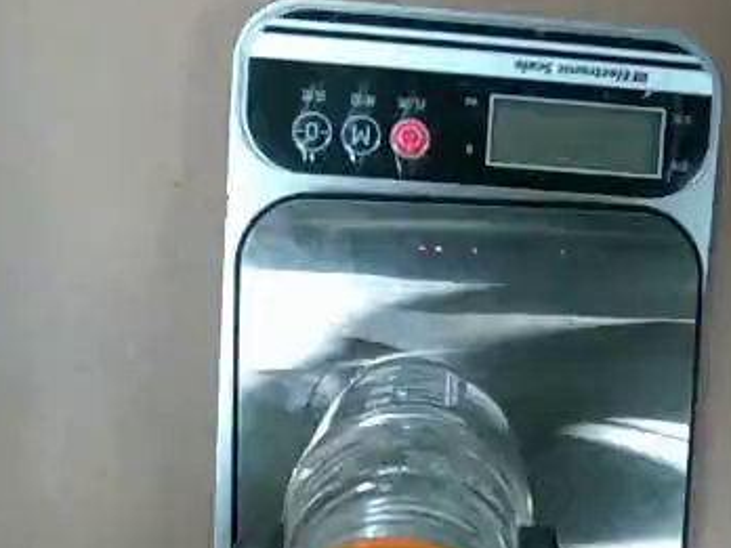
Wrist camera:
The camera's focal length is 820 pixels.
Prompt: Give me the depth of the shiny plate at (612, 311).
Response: Roughly 9.4 inches.

